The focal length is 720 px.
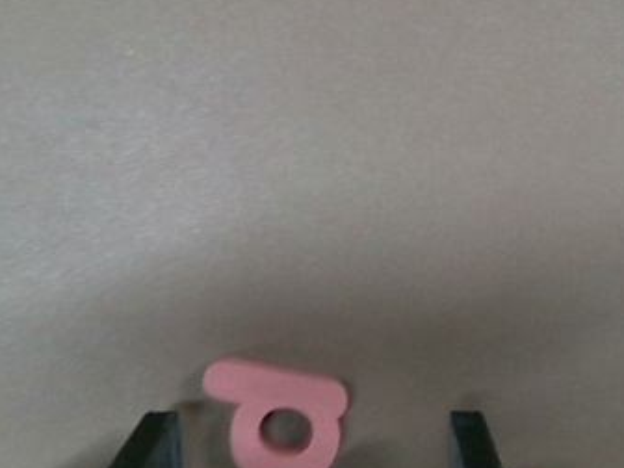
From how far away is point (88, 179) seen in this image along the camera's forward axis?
0.554ft

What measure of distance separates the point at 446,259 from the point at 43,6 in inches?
4.47

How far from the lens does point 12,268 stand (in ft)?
0.547

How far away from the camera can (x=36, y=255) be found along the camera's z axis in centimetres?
16.7

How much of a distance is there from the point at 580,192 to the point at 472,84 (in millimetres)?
39

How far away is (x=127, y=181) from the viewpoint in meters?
0.170

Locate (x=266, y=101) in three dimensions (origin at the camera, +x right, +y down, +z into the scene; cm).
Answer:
(-1.1, -3.2, 17.3)

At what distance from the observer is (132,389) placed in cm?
16.8

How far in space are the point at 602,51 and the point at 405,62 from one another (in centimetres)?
5.3

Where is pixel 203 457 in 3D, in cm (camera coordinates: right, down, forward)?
(-2.4, 5.0, 16.9)

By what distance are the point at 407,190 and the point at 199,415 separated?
7.1 centimetres

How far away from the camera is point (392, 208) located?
17.5cm

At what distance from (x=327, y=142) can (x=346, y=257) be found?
0.028m

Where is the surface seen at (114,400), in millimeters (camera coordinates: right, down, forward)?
(-44, 37, 168)

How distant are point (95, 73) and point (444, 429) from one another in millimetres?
118

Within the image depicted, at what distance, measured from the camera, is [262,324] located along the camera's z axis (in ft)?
0.562

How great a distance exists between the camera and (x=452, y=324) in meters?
0.175

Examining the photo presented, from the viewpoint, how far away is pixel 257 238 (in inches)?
6.77
